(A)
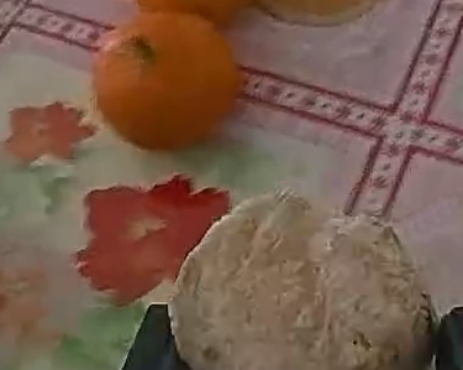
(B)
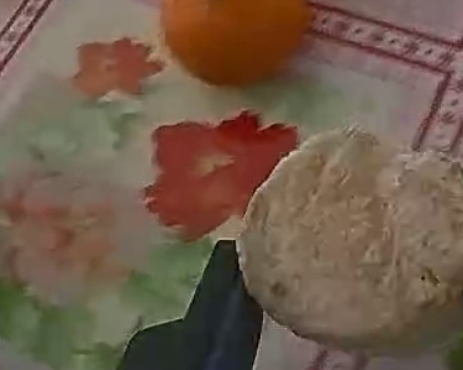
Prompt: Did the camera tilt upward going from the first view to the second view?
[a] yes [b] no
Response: b

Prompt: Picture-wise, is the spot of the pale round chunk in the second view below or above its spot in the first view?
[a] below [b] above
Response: b

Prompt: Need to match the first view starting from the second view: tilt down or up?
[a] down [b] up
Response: b

